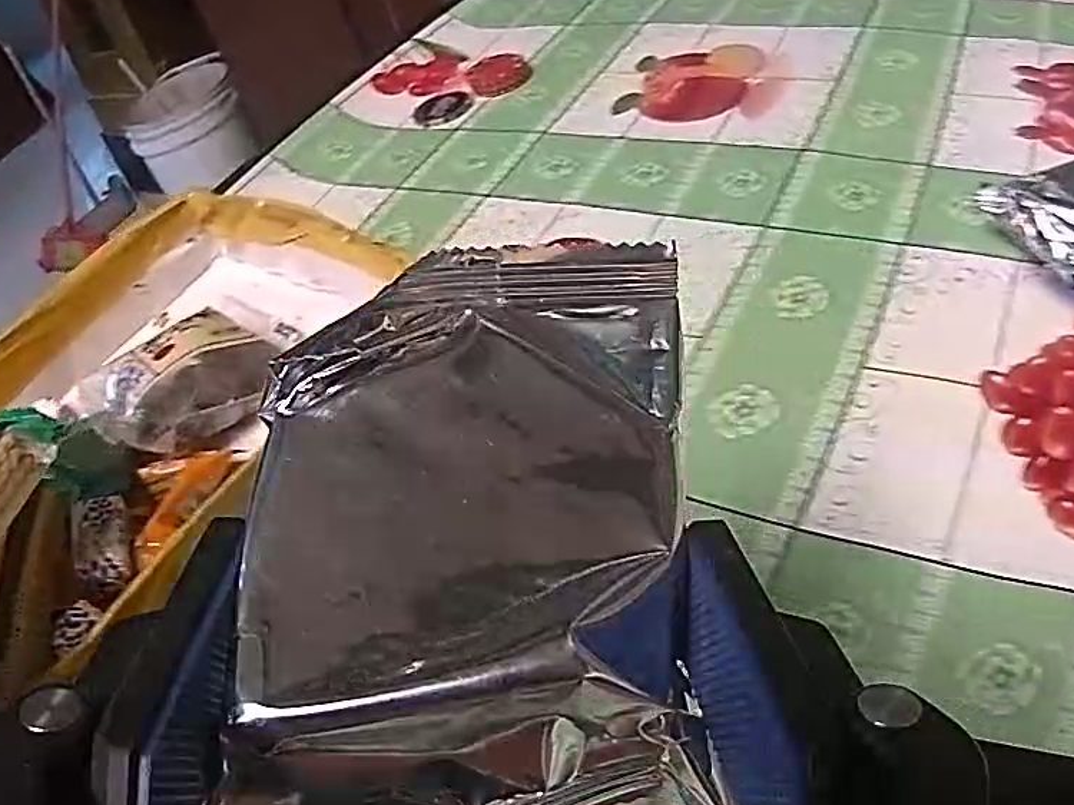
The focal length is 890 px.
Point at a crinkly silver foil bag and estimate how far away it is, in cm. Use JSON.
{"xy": [451, 663], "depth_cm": 8.7}
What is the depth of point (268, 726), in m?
0.087
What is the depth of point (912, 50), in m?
0.417
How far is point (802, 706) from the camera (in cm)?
7.3
